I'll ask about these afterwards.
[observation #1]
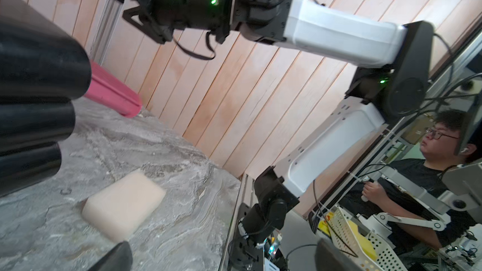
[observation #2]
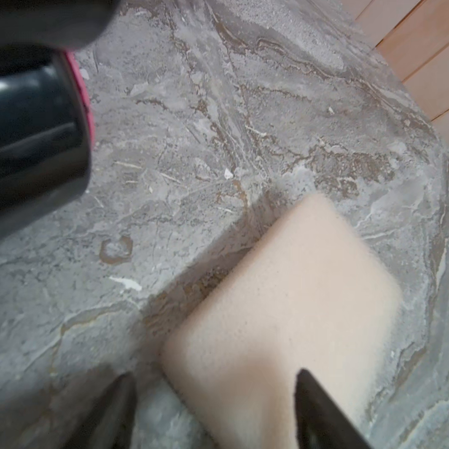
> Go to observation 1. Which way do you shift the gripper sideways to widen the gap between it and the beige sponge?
right
